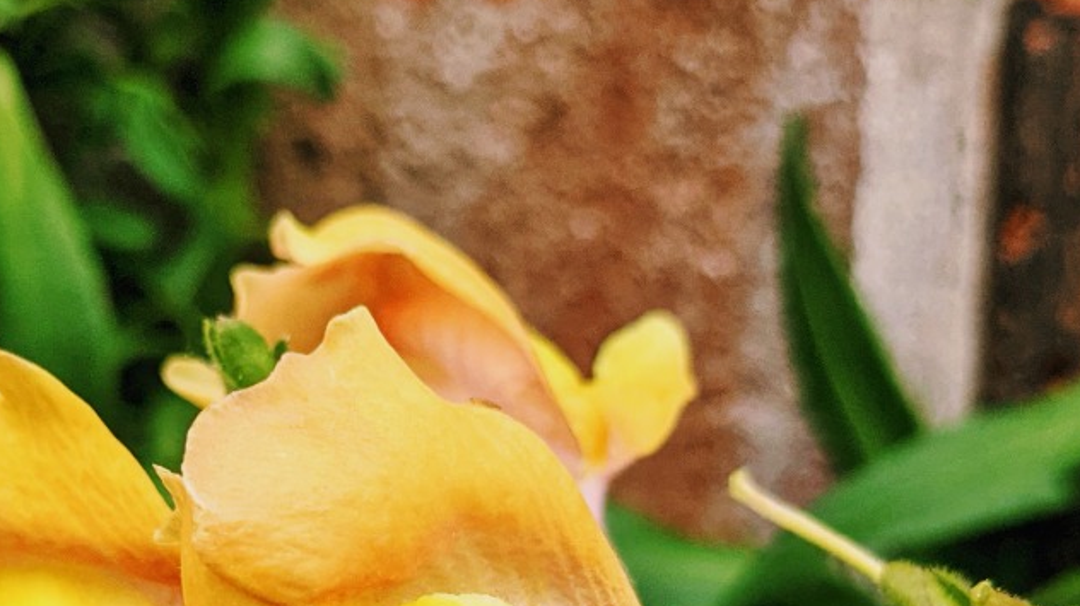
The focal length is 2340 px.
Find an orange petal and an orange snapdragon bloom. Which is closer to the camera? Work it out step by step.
Orange petal: pixel (369, 523), depth: about 12.0 cm
Orange snapdragon bloom: pixel (462, 338), depth: about 15.7 cm
Comparison: 12.0 < 15.7
Closer to the camera: orange petal
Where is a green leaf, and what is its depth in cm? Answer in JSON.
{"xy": [980, 482], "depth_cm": 18.4}
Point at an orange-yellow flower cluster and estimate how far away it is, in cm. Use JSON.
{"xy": [287, 593], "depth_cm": 12.0}
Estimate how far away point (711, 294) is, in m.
0.205
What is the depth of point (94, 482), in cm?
12.9
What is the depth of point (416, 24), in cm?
20.2
